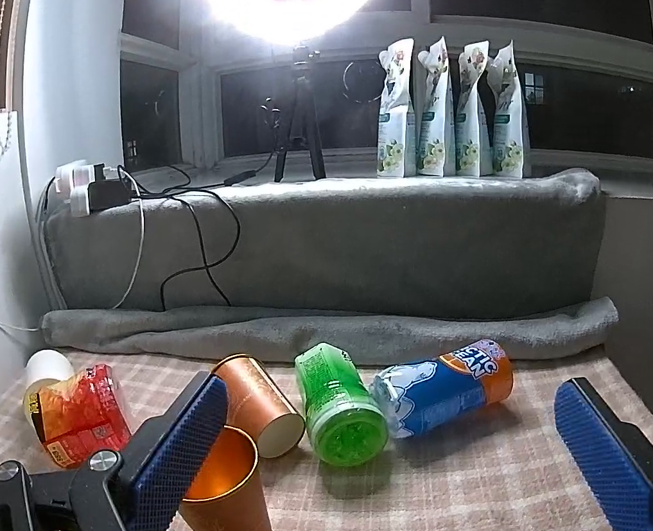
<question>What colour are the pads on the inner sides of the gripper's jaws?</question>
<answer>The pads on the gripper's jaws are blue.</answer>
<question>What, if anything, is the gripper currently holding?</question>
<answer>The gripper is not holding anything.</answer>
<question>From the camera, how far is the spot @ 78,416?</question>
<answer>28.3 centimeters</answer>
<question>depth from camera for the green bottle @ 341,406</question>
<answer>28.6 centimeters</answer>
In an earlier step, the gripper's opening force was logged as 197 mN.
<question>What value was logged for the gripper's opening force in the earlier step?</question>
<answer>The gripper's opening force was logged as 197 mN.</answer>
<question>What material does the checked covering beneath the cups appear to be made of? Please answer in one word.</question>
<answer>Fabric</answer>
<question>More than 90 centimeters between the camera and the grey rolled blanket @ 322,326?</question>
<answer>No</answer>
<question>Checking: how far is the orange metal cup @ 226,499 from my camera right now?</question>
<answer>18.8 centimeters</answer>
